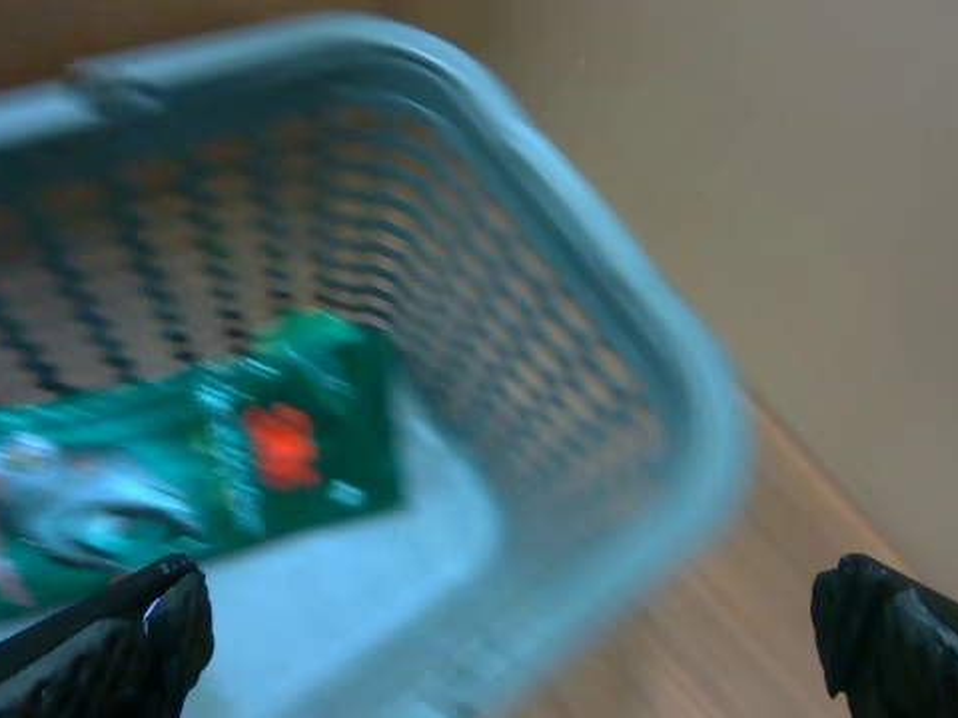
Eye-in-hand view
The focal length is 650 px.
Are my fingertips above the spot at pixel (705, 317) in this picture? no
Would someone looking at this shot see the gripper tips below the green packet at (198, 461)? yes
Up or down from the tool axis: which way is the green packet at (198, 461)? down
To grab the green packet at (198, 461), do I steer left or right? left
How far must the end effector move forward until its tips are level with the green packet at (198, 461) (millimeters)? ~242 mm
